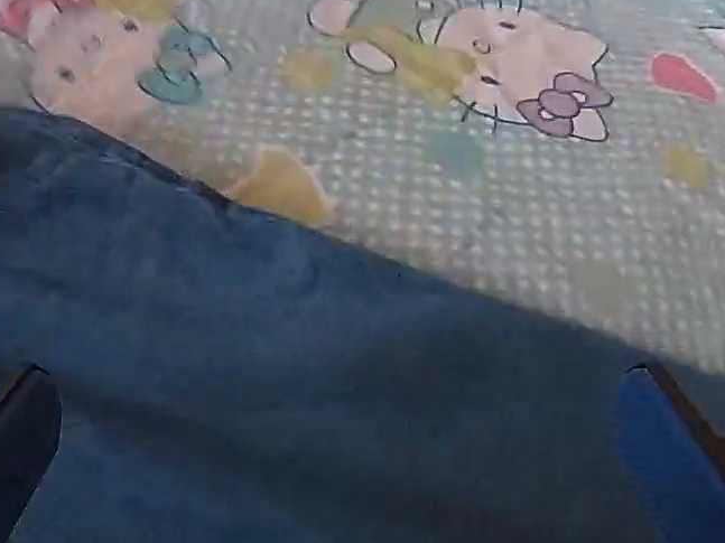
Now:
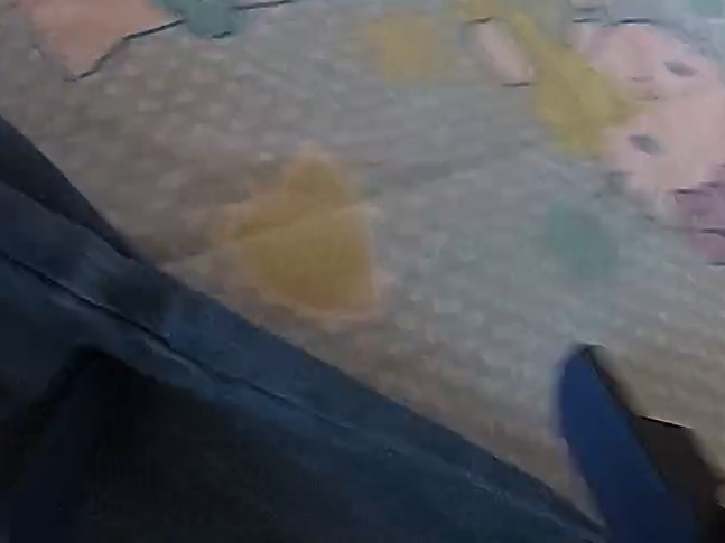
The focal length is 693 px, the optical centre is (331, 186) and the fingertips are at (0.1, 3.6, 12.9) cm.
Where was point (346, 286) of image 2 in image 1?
[311, 210]
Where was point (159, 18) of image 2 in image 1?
[153, 102]
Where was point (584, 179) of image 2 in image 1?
[450, 113]
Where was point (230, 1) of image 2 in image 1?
[193, 80]
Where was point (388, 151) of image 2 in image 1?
[312, 134]
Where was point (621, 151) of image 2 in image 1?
[475, 88]
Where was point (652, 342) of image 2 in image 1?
[525, 194]
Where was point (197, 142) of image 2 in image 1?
[198, 162]
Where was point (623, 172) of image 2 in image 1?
[479, 101]
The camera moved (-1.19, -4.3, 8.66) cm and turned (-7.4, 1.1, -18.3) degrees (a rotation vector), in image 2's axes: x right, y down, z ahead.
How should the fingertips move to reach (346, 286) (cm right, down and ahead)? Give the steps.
Same point in image 1: (311, 210)
Lens distortion: small
Without the rotation = (311, 210) rotated by (7.4, -1.1, 18.3) degrees = (305, 112)
Shift in y = 112 - 286 = -174 px
Pixels from centre = 112 - 186 = -74 px
Depth = (focal length × move down - pixels from centre × move ahead) / shift = (693 × (-4.3) - (-74) × 8.66) / (-174) = (-2979.9 - (-640.84)) / (-174) = -2339.06 / (-174) = 13.4 cm
Right of the camera = (x - centre x) × depth / focal length = (346 - 331) × 13.4 / 693 = 0.3 cm
Down from the camera = (y - centre y) × depth / focal length = (286 - 186) × 13.4 / 693 = 1.9 cm
Offset = (right, down, depth) - fingertips = (0.3, 1.9, 13.4) - (0.1, 3.6, 12.9) = (0.2, -1.7, 0.5) cm
Between the fingers? maybe
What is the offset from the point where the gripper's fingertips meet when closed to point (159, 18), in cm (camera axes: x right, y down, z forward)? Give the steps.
Same point in image 1: (153, 102)
Lens distortion: small
Without the rotation = (153, 102) rotated by (7.4, -1.1, 18.3) degrees = (185, -46)
Shift in y = -46 - 18 = -64 px
Pixels from centre = -46 - 186 = -232 px
Depth = (focal length × move down - pixels from centre × move ahead) / shift = (693 × (-4.3) - (-232) × 8.66) / (-64) = (-2979.9 - (-2009.12)) / (-64) = -970.78 / (-64) = 15.2 cm
Right of the camera ≈ -3.9 cm
Down from the camera ≈ -3.9 cm
Offset = (right, down, depth) - fingertips = (-3.9, -3.9, 15.2) - (0.1, 3.6, 12.9) = (-4.0, -7.5, 2.3) cm
Between the fingers? no
